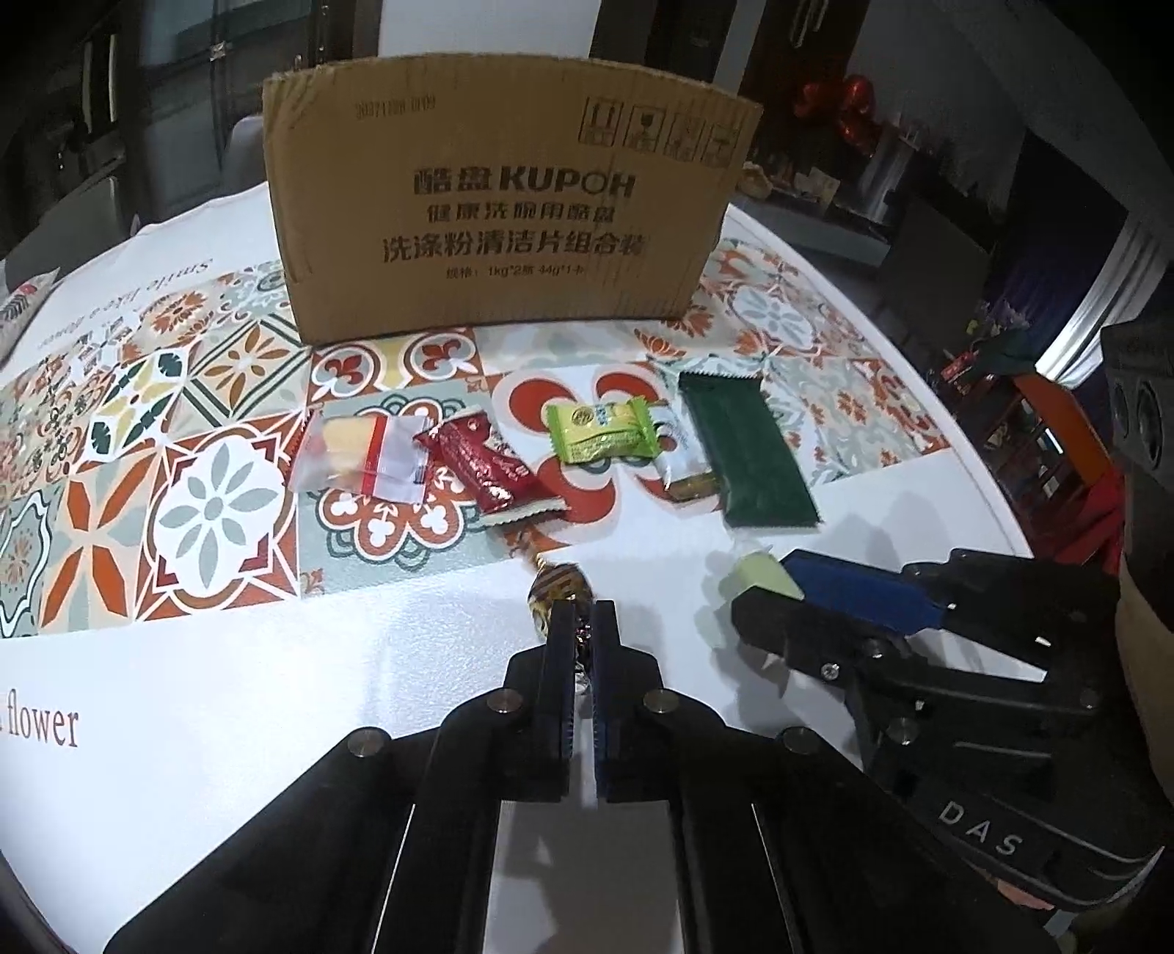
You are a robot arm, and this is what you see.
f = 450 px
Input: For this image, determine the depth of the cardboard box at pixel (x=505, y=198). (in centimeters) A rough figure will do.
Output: 17 centimeters.
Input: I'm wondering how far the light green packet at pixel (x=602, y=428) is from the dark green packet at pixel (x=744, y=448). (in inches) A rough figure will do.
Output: 3 inches.
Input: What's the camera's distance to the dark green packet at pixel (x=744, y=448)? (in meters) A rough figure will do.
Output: 0.20 meters.
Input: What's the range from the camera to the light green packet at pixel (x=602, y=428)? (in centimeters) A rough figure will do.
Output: 19 centimeters.
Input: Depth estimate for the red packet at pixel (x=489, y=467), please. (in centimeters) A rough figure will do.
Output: 16 centimeters.
